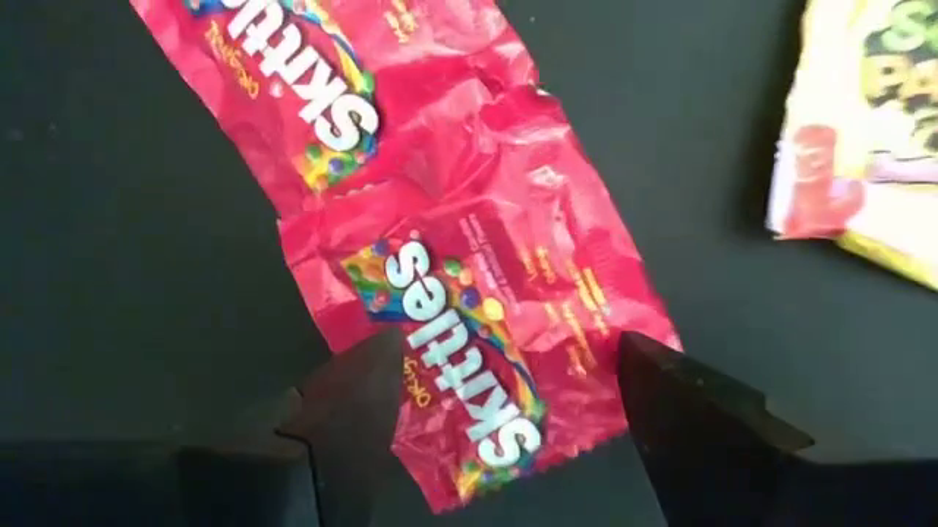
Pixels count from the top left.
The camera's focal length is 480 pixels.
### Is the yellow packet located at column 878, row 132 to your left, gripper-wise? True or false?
False.

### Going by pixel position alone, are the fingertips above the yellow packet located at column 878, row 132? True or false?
False.

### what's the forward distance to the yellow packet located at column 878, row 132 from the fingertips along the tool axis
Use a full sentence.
The fingertips would draw level with the yellow packet located at column 878, row 132 after a forward move of 0.5in.

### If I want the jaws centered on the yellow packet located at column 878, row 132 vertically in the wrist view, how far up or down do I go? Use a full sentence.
The end-effector-frame vertical offset from the gripper line to the yellow packet located at column 878, row 132 comes out to 1.8in up.

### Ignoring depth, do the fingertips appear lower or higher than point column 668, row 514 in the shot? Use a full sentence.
The fingertips are higher in the shot.

